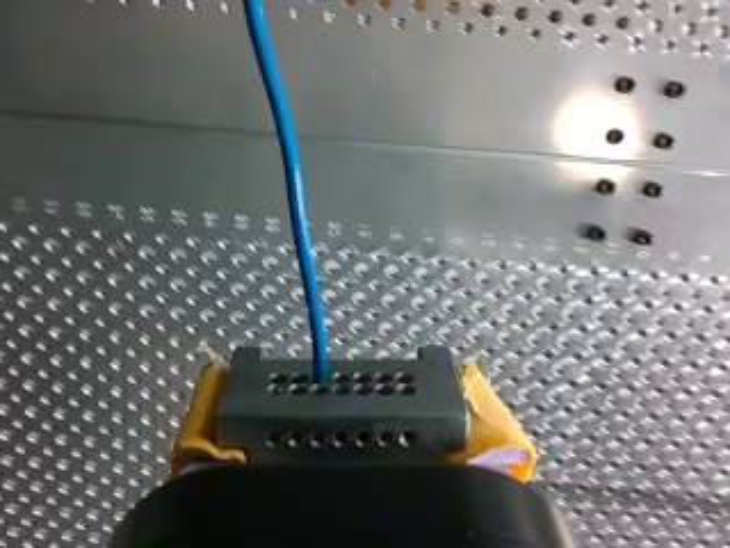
Seen from the camera, pixel (696, 115) lies at a depth of 43.3 cm.
From where the picture was taken, pixel (204, 208) is about 43.5 cm away.
Looking through the camera, pixel (12, 343) is about 45.5 cm away.
In this image, the depth of pixel (51, 485) is roughly 48.4 cm.
Pixel (197, 71) is at a depth of 41.2 cm.
From the lens, pixel (701, 35) is about 42.1 cm away.
A string stretched from pixel (51, 485) to pixel (197, 71) would measure 31.0 cm.
Pixel (334, 250) sits 44.6 cm from the camera.
